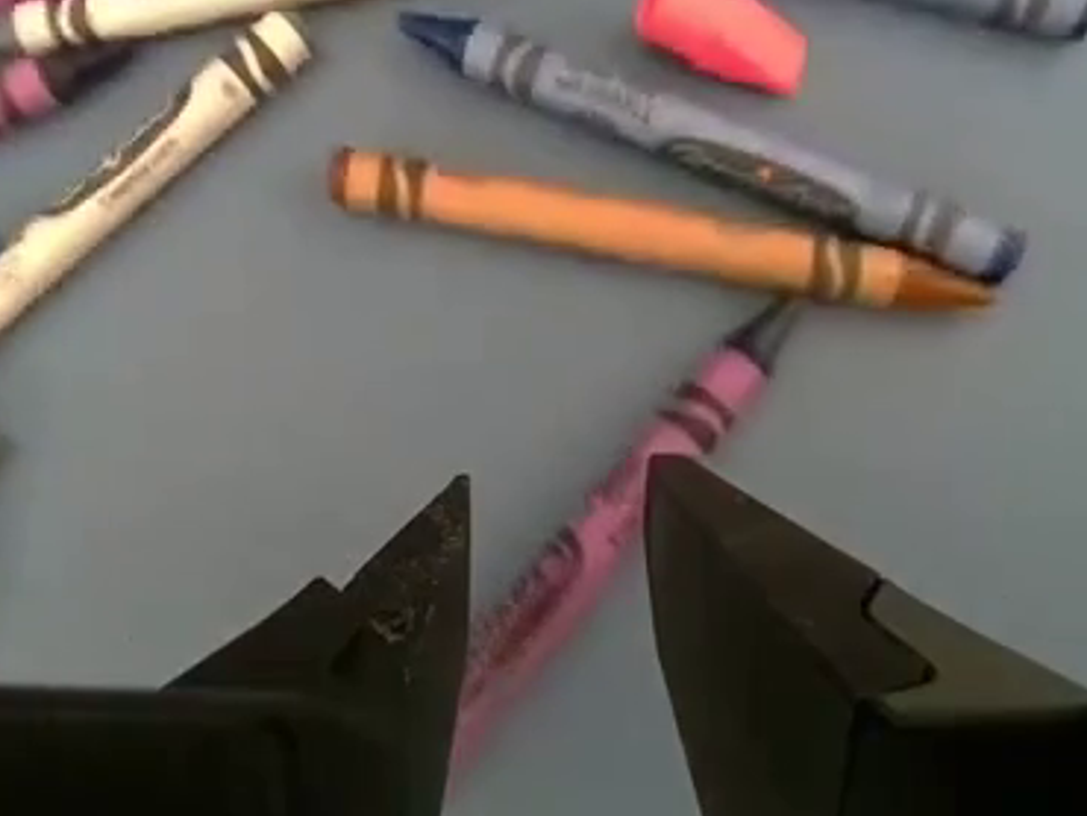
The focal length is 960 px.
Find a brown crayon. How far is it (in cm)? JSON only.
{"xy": [812, 265], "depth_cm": 12.9}
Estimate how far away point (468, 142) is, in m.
0.14
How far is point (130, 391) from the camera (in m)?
0.14
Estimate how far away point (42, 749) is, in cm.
3.5
